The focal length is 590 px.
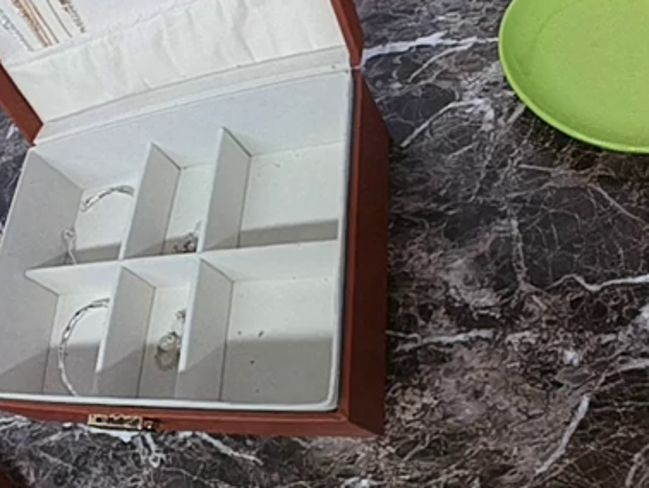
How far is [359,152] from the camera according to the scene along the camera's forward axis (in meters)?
0.273

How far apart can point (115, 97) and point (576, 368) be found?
0.299m

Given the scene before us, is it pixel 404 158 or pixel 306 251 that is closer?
pixel 306 251

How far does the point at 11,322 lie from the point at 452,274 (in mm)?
261

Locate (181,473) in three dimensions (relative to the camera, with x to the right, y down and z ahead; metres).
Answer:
(-0.078, 0.122, 0.293)

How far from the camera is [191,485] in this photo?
0.288 m

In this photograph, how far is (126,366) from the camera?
12.23 inches

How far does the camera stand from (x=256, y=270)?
30.7 cm

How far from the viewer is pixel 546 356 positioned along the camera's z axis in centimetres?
25.5

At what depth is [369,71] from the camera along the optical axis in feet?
1.189

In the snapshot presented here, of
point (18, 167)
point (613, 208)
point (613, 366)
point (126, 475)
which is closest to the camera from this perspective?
point (613, 366)

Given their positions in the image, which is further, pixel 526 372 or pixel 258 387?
pixel 258 387

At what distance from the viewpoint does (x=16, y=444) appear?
33.9 cm

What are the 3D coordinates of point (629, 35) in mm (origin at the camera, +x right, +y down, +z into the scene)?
(178, -126, 302)

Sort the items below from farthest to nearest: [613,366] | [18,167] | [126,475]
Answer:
[18,167], [126,475], [613,366]

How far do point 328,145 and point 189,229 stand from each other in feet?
0.319

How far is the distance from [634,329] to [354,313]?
132 mm

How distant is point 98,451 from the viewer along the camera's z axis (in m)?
0.316

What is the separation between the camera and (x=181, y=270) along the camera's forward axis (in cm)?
31.5

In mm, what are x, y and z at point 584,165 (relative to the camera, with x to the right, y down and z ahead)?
(136, -43, 288)

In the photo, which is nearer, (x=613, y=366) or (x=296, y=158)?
(x=613, y=366)

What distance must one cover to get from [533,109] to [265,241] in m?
0.163
